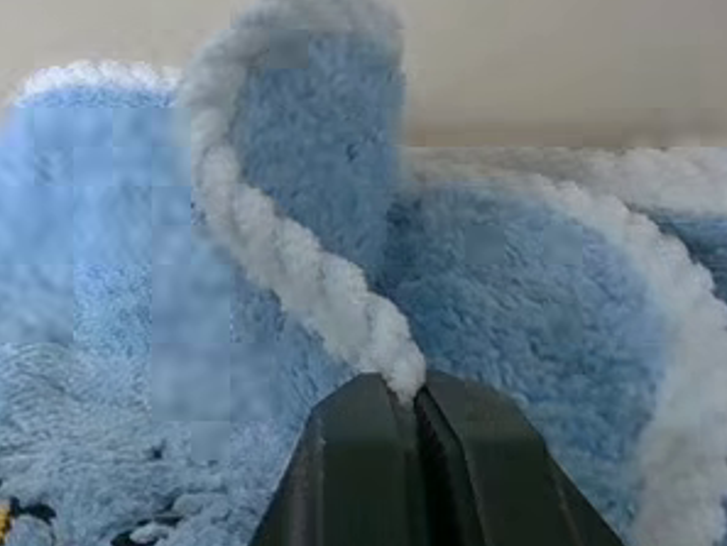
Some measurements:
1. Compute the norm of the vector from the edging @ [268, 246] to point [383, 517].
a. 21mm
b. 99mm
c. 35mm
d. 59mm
c.
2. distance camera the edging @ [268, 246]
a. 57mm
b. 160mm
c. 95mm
c.
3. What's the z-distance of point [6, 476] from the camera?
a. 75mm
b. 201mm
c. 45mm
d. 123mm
d.
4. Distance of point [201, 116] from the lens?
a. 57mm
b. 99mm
b.
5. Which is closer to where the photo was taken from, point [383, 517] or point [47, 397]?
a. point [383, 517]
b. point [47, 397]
a.
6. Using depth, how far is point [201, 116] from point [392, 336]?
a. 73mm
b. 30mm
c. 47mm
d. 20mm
b.
